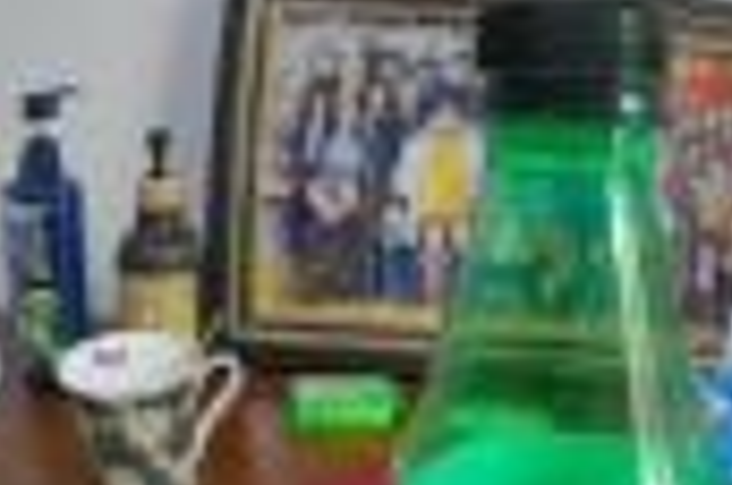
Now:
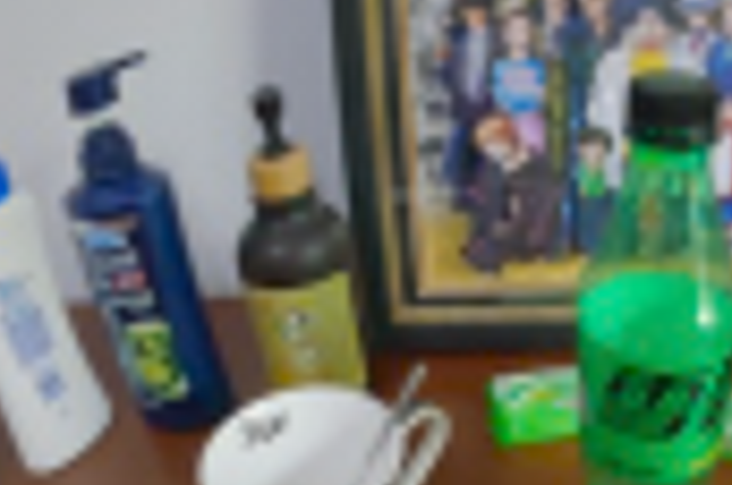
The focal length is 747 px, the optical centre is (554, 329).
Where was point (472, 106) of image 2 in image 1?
[308, 169]
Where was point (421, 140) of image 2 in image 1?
[268, 195]
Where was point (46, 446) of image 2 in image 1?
out of view
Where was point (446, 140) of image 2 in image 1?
[287, 196]
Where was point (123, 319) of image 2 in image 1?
[25, 285]
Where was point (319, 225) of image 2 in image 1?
[180, 236]
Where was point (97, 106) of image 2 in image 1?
[41, 118]
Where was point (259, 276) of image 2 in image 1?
[131, 267]
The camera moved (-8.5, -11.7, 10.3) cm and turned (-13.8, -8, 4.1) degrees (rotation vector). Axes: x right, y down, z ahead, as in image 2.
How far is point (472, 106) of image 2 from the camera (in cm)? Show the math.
Match in image 1: (308, 169)
Lens distortion: too large to triangulate
Depth by eye ≈ 46.0 cm
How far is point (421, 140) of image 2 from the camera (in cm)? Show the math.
Match in image 1: (268, 195)
Lens distortion: too large to triangulate
Depth by eye ≈ 46.8 cm
